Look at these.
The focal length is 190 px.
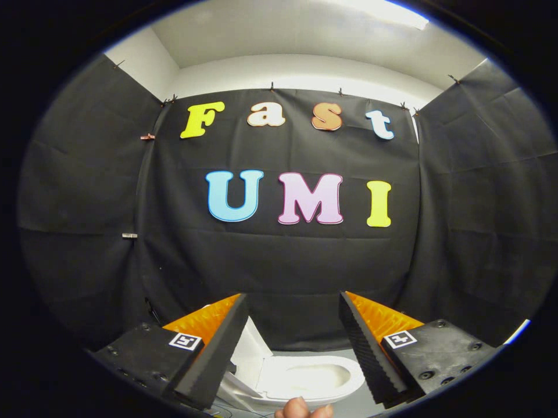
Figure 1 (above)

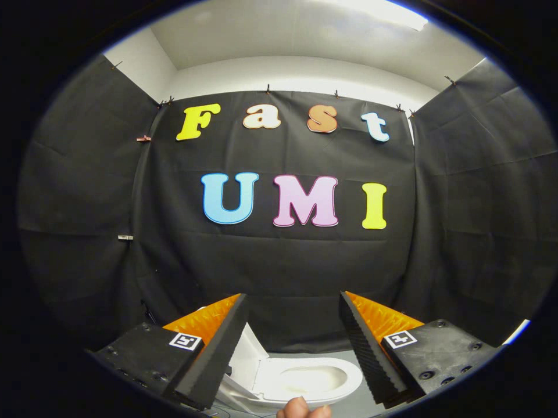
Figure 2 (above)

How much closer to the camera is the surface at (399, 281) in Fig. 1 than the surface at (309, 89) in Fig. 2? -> 0.159 m
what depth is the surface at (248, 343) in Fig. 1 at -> Around 0.562 m
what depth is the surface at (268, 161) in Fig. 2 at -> Around 1.034 m
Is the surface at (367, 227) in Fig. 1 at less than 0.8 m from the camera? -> No
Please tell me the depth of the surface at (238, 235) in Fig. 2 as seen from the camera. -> Around 0.965 m
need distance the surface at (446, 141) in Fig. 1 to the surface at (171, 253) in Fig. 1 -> Around 1.858 m
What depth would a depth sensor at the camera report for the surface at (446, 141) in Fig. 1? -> Around 0.776 m
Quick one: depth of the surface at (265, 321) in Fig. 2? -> Around 0.926 m
